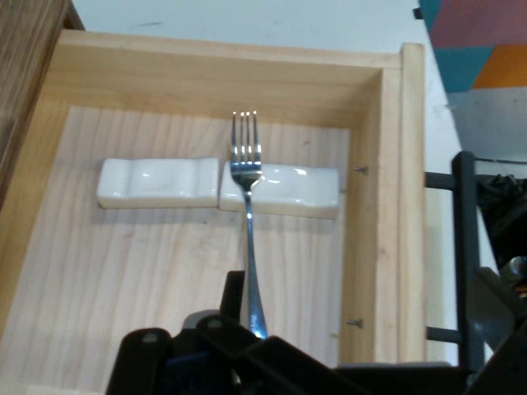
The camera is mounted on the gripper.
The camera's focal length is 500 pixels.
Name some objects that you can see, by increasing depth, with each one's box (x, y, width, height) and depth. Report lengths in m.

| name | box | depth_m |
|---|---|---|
| wooden drawer | [0, 30, 425, 362] | 0.425 |
| silver fork | [231, 111, 37, 227] | 0.438 |

